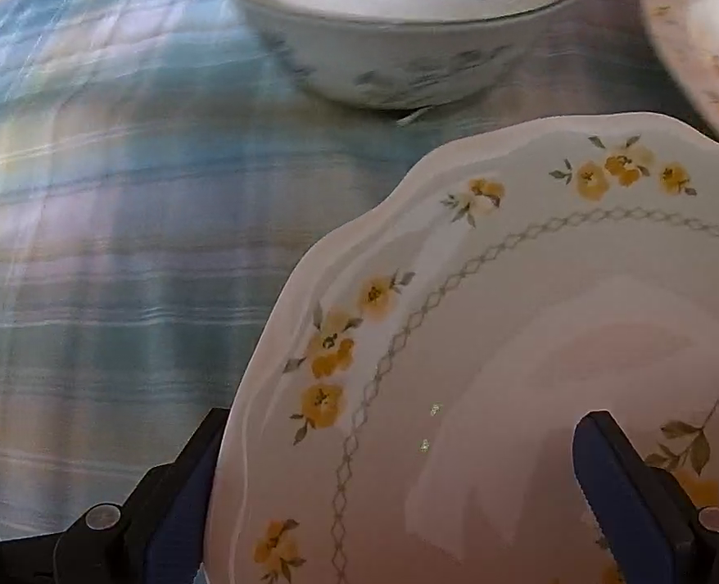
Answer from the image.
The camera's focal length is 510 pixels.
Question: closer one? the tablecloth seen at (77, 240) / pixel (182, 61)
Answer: the tablecloth seen at (77, 240)

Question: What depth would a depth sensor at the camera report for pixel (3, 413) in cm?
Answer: 15.9 cm

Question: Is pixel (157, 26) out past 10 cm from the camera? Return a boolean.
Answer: true

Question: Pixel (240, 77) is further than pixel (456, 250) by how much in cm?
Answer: 10.8 cm

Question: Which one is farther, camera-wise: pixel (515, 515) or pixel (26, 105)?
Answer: pixel (26, 105)

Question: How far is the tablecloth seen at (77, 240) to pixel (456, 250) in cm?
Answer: 16.2 cm

